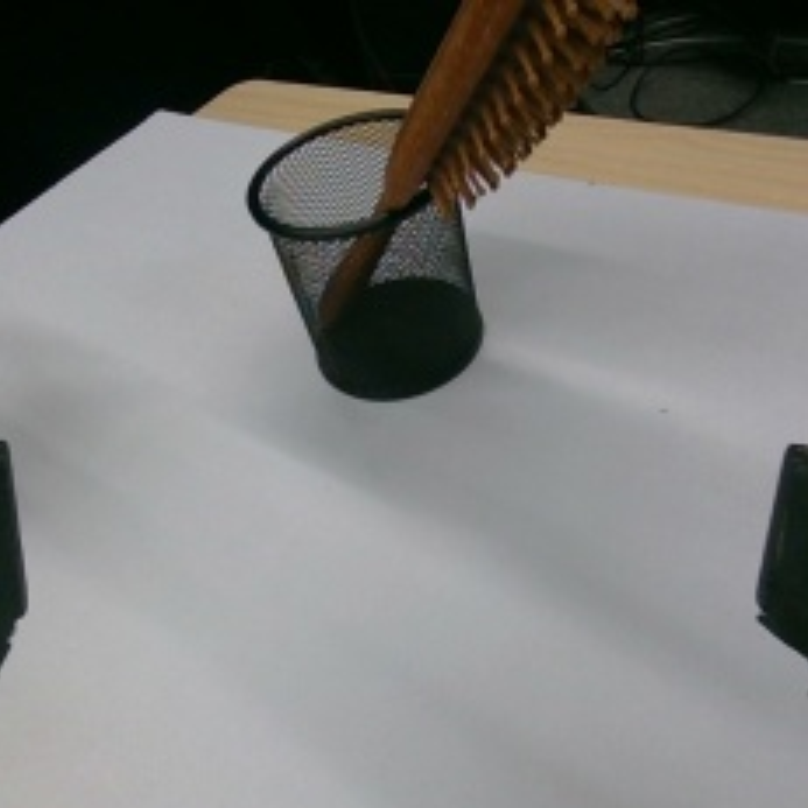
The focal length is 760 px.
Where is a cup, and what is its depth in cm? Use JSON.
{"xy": [397, 341], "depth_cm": 32.5}
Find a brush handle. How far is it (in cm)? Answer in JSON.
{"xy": [473, 54], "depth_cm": 21.4}
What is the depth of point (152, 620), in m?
0.309
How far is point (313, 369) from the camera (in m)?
0.384
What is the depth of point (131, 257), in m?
0.509
